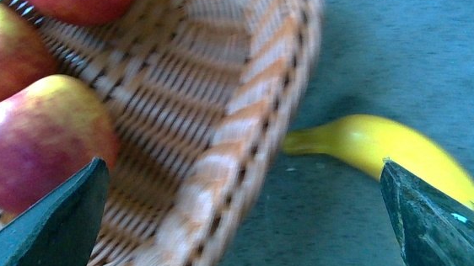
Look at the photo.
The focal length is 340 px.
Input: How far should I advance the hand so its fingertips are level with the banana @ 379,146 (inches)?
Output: About 3.1 in.
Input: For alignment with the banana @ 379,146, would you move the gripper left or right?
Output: Right.
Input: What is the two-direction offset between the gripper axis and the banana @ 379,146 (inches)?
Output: 3.6 in right, 2.1 in down.
